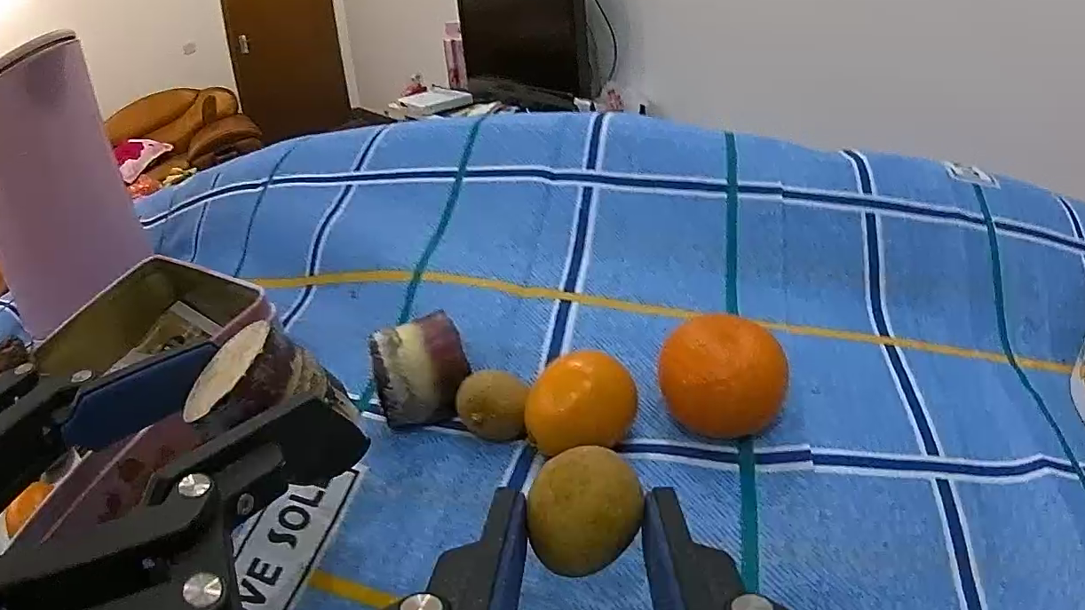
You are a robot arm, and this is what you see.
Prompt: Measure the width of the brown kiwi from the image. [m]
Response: 0.025 m

